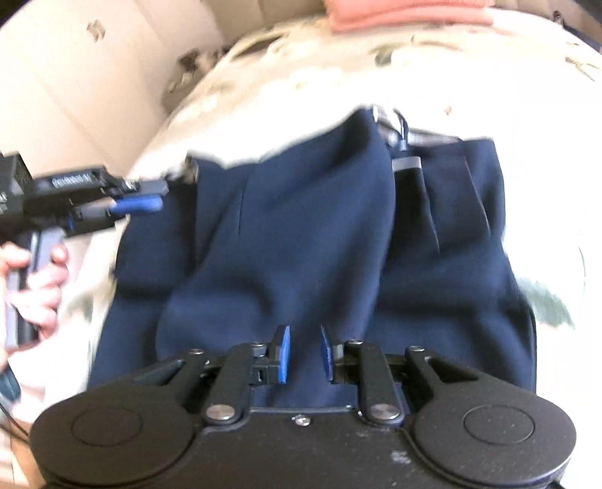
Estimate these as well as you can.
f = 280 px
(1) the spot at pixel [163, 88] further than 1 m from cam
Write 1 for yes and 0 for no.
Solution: 1
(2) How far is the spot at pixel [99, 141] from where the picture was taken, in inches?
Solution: 40.7 in.
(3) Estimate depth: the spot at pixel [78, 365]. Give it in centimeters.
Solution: 31.0 cm.
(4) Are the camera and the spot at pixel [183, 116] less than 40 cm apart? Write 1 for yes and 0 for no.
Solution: 0
